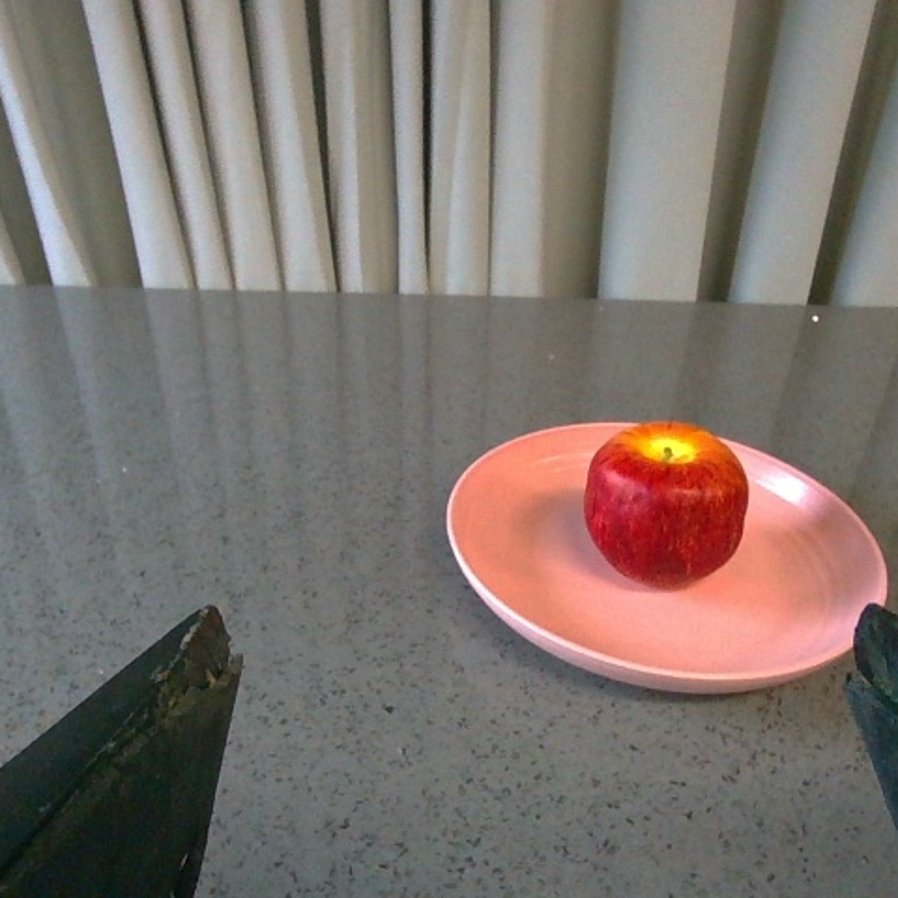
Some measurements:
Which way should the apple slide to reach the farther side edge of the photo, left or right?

left

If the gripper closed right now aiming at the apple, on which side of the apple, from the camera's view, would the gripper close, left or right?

left

